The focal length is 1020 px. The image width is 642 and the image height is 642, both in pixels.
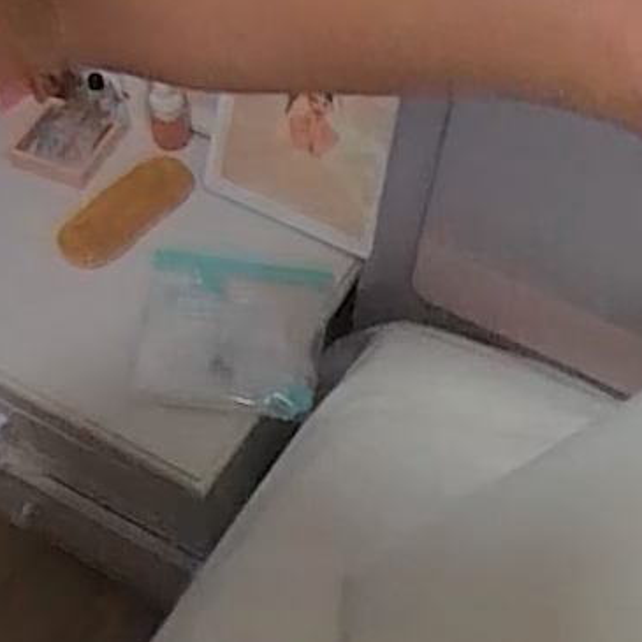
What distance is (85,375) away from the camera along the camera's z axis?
2.832 feet

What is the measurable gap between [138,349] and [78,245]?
13.5cm

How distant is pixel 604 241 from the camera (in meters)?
0.764

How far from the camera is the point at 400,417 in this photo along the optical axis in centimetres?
82.6

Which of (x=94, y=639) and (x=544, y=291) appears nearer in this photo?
(x=544, y=291)

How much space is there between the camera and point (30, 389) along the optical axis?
0.863 m

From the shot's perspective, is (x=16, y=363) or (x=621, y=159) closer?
(x=621, y=159)

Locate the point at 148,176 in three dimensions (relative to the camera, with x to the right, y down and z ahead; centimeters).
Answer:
(-17.0, -14.2, 100.6)

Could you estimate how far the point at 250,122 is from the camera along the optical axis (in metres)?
0.936

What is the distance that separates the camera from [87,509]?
3.400ft

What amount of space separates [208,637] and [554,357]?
353 mm

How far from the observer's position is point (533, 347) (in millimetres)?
842

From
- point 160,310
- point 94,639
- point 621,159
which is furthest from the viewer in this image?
point 94,639

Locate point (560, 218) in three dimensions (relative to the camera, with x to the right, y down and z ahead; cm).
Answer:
(18.2, -7.7, 78.2)

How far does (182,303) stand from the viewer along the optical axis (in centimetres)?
92.4

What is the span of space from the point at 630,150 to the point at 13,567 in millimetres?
918

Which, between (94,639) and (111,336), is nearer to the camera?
(111,336)

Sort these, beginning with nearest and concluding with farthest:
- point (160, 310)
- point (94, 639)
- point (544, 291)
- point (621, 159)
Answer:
point (621, 159) → point (544, 291) → point (160, 310) → point (94, 639)

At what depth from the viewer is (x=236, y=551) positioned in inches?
30.64

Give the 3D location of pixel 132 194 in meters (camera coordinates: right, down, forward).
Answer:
(-0.183, -0.123, 0.994)

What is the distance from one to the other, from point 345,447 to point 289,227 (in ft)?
0.822

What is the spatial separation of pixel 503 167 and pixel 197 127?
1.173ft

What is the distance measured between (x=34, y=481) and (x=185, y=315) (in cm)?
27.4
